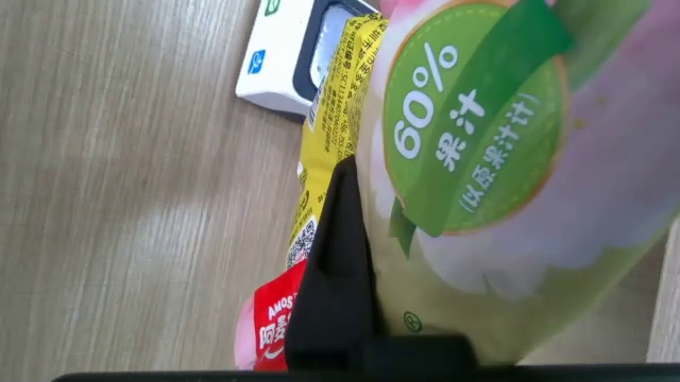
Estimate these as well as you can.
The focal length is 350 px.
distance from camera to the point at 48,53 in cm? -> around 20.7 cm
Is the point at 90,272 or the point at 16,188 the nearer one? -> the point at 16,188
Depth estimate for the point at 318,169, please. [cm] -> around 13.9 cm
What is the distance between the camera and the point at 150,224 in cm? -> around 26.2 cm
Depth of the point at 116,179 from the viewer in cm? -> around 24.2 cm
